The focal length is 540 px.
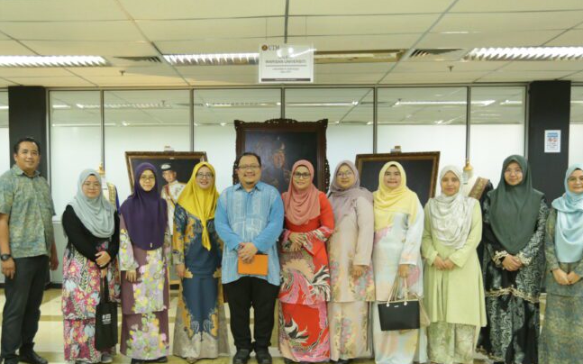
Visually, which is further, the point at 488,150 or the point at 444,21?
the point at 488,150

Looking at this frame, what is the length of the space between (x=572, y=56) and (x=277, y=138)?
10.6ft

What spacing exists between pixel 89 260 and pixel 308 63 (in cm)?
235

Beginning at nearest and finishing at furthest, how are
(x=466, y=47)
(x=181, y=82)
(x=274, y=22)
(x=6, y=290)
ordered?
1. (x=6, y=290)
2. (x=274, y=22)
3. (x=466, y=47)
4. (x=181, y=82)

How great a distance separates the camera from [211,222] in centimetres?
418

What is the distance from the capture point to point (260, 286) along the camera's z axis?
4.07m

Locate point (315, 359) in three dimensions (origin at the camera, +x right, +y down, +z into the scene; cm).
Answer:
(18, 136, 412)

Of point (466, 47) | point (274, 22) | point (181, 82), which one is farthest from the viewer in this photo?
point (181, 82)

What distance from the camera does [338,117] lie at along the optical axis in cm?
793

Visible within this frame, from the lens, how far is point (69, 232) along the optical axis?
152 inches

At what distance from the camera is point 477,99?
781 centimetres

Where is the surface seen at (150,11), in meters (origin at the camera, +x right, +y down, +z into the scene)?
(-1.08, -1.28, 4.16)

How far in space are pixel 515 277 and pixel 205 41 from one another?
10.8 ft

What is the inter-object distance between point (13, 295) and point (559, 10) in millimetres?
4587

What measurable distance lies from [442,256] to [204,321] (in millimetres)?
1885

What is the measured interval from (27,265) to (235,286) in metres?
1.54

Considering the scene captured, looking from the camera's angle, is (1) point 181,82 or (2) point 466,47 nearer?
(2) point 466,47

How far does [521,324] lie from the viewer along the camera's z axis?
163 inches

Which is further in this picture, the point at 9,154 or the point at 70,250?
the point at 9,154

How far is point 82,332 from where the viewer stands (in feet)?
12.8

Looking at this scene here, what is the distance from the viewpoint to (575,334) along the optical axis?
387 cm

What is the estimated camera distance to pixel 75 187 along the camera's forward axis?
762cm

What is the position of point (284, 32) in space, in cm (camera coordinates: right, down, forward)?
(-8, -128, 485)
